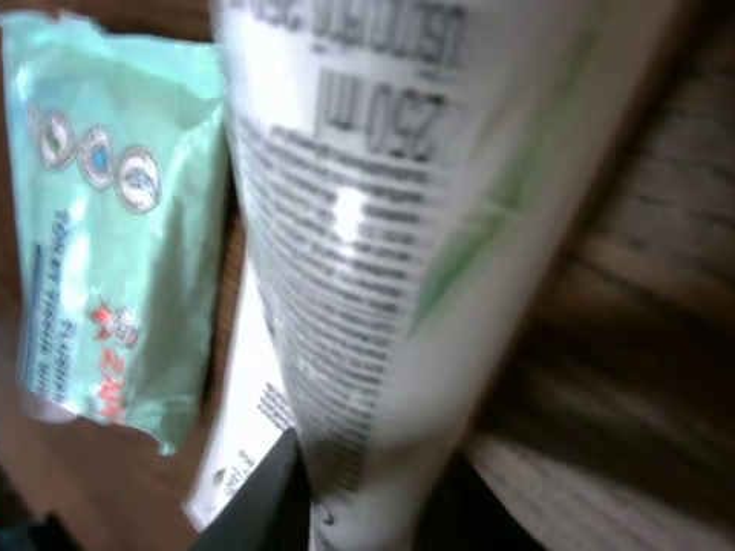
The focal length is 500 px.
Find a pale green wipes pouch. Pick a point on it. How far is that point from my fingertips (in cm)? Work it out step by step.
Where the fingertips would meet: at (365, 455), depth ≈ 9.5 cm
Pale green wipes pouch: at (114, 97), depth ≈ 11.1 cm
Forward = object depth − fingertip depth = 11.1 − 9.5 = 1.6 cm
Right of the fingertips ≈ -5.6 cm
Down from the fingertips ≈ -7.4 cm
Distance = √(forward² + right² + down²) = √(1.6² + (-5.6)² + (-7.4)²) = 9.4 cm
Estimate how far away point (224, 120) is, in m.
0.10
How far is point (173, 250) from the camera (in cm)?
11.8
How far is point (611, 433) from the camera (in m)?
0.08
